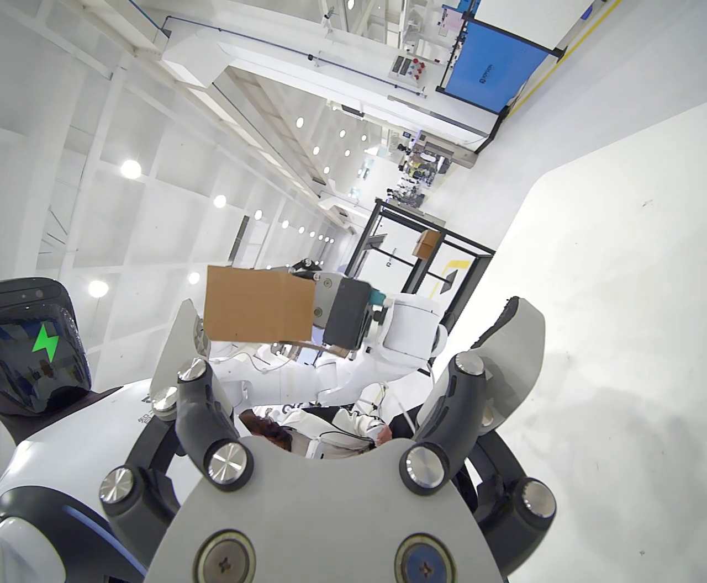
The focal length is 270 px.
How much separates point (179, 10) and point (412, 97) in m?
2.952

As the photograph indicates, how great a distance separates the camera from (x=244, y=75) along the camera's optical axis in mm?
3725

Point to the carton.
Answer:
(256,303)

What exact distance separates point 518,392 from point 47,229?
3735 mm

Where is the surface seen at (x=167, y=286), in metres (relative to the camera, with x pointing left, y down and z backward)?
(2.493, 0.008, -3.938)

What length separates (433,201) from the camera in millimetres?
4840

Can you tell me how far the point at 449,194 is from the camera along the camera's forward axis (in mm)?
4526

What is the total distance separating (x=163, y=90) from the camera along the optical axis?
2.909 meters

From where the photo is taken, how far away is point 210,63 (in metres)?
2.853

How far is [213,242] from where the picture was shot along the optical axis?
4385mm

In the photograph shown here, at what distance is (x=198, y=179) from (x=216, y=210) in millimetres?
581

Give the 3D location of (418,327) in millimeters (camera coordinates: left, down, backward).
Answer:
(-112, 57, -358)

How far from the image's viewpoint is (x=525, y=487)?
6.4 centimetres

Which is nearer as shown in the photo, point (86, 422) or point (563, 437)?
point (563, 437)

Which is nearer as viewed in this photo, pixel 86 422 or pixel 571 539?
pixel 571 539

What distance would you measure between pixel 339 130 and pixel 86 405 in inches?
236.30

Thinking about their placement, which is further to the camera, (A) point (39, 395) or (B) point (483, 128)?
(B) point (483, 128)

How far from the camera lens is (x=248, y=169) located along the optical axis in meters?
4.424
